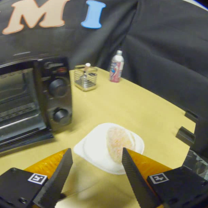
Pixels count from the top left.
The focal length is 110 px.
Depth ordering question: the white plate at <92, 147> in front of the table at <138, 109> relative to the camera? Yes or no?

Yes

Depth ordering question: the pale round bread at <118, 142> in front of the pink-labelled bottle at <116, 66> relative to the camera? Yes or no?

Yes

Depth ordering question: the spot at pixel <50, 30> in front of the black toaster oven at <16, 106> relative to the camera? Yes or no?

No

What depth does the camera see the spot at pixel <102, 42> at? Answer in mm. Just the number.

690

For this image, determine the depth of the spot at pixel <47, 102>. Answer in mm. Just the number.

184

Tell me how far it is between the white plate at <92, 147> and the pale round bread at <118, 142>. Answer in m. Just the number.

0.059

